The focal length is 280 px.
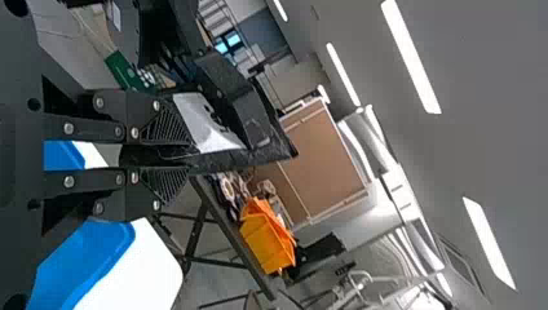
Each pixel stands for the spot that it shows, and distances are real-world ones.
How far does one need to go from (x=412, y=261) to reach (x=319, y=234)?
1.756 metres

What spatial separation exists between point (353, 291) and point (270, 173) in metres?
1.726

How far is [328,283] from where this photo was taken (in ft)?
16.129

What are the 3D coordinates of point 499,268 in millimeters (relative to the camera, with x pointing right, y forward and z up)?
(2723, 3417, -1405)

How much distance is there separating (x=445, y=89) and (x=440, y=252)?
11.273ft

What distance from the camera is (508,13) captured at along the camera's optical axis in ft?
6.375

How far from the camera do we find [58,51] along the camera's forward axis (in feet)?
7.312

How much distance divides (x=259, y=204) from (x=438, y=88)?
8.498 ft

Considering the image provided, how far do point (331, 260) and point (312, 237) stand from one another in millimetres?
608

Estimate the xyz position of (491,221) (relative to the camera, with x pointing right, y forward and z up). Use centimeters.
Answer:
(246.5, 320.3, -78.1)

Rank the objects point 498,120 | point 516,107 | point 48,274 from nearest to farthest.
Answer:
1. point 48,274
2. point 516,107
3. point 498,120

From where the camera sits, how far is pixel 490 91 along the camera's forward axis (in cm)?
237.5

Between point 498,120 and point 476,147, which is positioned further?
point 476,147

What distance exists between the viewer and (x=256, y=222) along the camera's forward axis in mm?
1352

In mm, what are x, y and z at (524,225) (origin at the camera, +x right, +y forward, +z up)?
(2433, 2750, -708)

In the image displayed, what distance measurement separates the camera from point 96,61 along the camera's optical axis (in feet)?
8.808

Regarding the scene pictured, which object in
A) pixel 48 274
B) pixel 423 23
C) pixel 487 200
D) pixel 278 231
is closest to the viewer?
pixel 48 274

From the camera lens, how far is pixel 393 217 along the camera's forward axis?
16.597 ft

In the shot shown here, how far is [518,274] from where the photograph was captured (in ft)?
10.531

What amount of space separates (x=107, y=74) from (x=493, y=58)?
11.288 feet

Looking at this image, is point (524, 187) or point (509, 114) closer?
point (509, 114)

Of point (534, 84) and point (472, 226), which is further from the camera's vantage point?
point (472, 226)

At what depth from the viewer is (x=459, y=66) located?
2555mm
